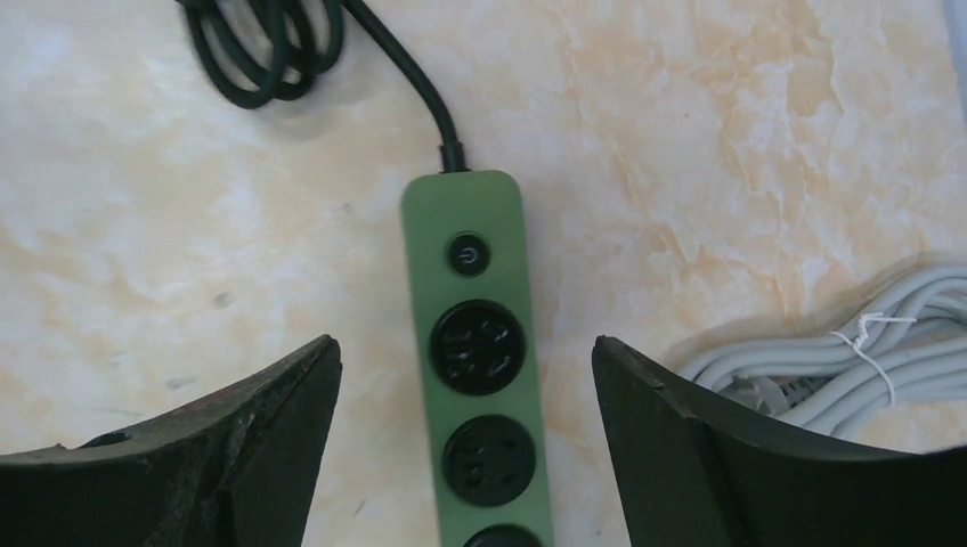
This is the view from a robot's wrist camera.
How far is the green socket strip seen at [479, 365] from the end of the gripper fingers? 3.9 cm
